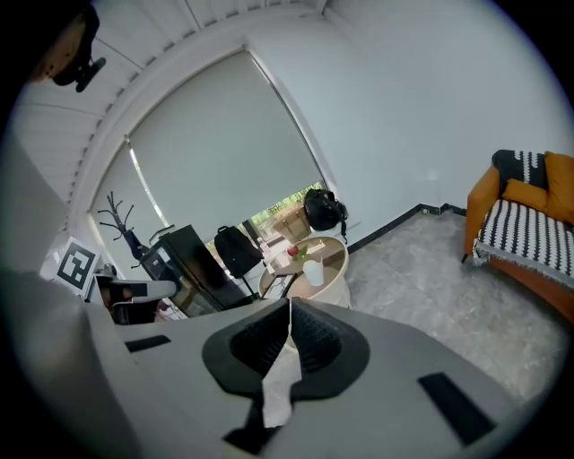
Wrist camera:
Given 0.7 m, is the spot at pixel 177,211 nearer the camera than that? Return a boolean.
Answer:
false
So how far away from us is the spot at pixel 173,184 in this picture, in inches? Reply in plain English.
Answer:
Looking through the camera, the spot at pixel 173,184 is about 46.1 in away.
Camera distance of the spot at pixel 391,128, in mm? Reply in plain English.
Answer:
Seen from the camera, the spot at pixel 391,128 lies at a depth of 1006 mm.
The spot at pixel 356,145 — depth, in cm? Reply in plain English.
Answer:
From the lens, the spot at pixel 356,145 is about 105.1 cm away.
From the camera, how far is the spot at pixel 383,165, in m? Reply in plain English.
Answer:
The camera sees the spot at pixel 383,165 at a depth of 1.125 m.
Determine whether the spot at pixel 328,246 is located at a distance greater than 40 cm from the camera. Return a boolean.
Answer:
true
